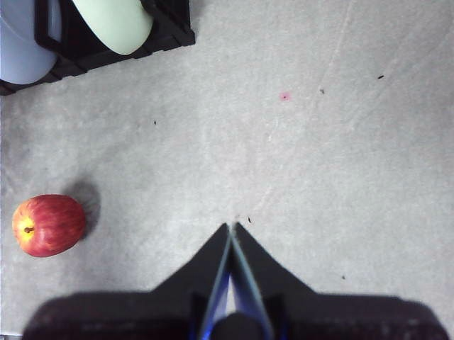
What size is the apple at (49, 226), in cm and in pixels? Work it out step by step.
Physical span ≈ 7.0 cm
Edge pixels: (41, 195), (56, 253)
Span in the image = √((56 − 41)² + (253 − 195)²) = 60 px
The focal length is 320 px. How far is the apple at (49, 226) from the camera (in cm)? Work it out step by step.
Distance from the camera = focal length × physical span ÷ span in the image = 320 × 7.0 ÷ 60 = 37.3 cm
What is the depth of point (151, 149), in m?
0.39
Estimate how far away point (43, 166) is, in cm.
45.2
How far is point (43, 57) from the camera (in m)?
0.38
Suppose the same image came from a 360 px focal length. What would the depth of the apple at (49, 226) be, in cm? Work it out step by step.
Distance from the camera = focal length × physical span ÷ span in the image = 360 × 7.0 ÷ 60 = 42.0 cm
